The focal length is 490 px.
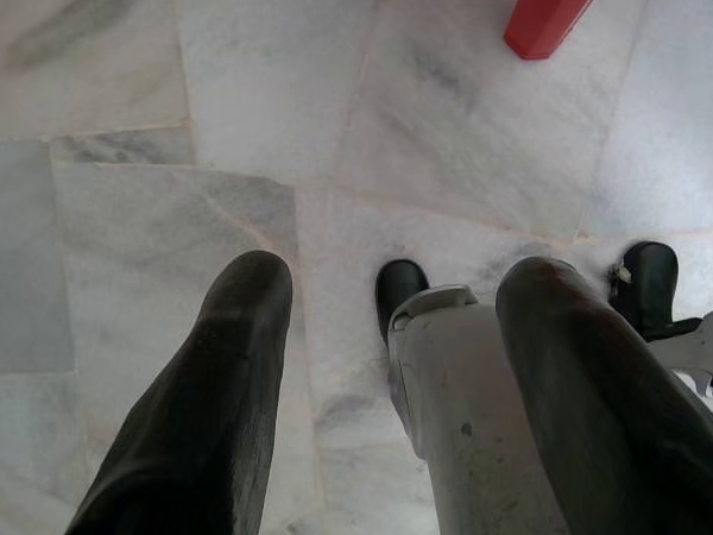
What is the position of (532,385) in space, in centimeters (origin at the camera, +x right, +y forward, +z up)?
(3.3, 8.9, -2.2)

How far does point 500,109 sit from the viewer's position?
0.59 metres

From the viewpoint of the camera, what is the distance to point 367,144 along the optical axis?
23.72 inches

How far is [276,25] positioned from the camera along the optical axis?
1.953ft

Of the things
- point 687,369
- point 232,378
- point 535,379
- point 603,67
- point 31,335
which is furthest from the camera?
point 31,335

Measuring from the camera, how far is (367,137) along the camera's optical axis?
1.973ft

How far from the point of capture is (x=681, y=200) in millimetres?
588

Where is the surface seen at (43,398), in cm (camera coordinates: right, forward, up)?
(-43.7, 66.9, -18.4)

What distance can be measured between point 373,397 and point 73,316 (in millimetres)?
425

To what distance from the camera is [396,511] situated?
0.65 m

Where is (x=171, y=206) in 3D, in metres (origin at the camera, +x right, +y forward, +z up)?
(-0.242, 0.628, 0.081)

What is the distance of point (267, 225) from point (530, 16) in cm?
39.0

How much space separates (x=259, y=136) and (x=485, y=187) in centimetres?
29.5

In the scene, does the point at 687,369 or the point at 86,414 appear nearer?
the point at 687,369

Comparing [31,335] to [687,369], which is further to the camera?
[31,335]

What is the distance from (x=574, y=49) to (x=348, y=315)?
0.44m

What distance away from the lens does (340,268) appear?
2.035 feet

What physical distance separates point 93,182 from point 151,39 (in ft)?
0.66

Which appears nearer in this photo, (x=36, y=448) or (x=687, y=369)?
(x=687, y=369)

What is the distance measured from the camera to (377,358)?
0.63 meters

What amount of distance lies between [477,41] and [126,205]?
0.50 metres

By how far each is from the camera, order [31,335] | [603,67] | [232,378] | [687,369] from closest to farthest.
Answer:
[232,378] < [687,369] < [603,67] < [31,335]

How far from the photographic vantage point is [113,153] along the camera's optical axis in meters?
0.63
